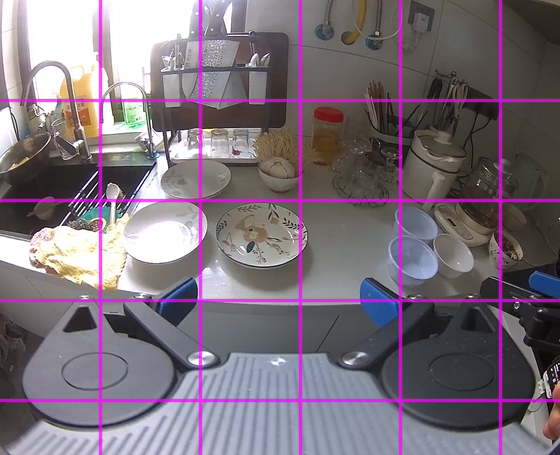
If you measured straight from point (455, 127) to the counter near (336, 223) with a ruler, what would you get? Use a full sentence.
The distance from point (455, 127) to the counter near (336, 223) is 0.564 m.
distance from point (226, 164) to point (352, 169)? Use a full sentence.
Point (226, 164) and point (352, 169) sit about 0.352 m from each other.
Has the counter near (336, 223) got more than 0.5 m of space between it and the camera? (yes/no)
Yes.
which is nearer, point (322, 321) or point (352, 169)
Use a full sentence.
Of the two, point (322, 321) and point (352, 169), the one nearest the camera is point (322, 321).
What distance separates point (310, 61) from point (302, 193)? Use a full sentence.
The estimated distance from point (302, 193) to point (310, 61) is 0.403 m.
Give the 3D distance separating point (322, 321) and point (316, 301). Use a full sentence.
The vector from point (322, 321) to point (316, 301) has a length of 0.089 m.
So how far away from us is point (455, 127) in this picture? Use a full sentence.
Seen from the camera, point (455, 127) lies at a depth of 0.697 m.
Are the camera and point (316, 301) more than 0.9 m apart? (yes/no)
No.
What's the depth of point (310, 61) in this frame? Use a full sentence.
The range from the camera to point (310, 61) is 0.679 m.
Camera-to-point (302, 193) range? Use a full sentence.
The depth at point (302, 193) is 0.684 m.
